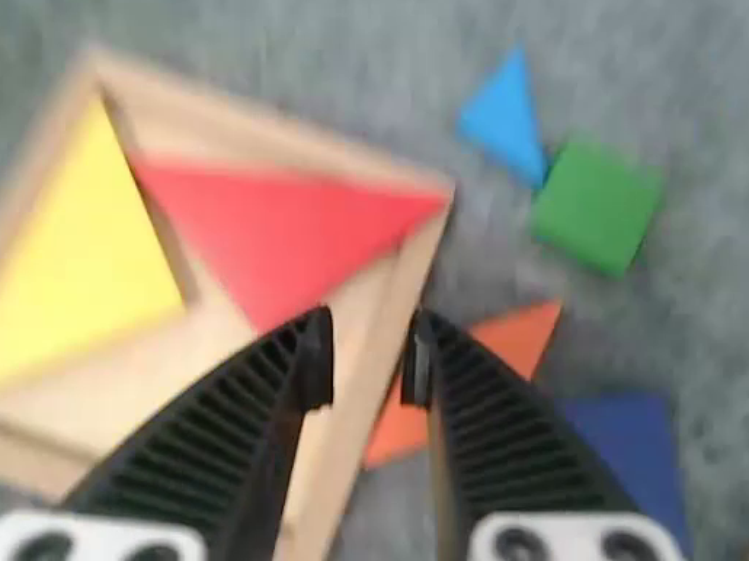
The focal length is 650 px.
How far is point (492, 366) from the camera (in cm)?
10.8
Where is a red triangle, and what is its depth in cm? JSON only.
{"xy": [281, 228], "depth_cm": 18.8}
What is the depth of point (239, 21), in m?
0.207
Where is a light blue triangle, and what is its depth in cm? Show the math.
Location: (502, 119)
Edges: (462, 132), (535, 116)
Span in pixels = √((535 - 462)² + (132 - 116)²) = 75 px
Actual span ≈ 2.3 cm
Distance from the camera = focal length × actual span / span in pixels = 650 × 2.3 / 75 = 19.9 cm
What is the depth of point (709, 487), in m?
0.201
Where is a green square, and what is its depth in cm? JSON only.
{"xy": [599, 207], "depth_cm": 20.2}
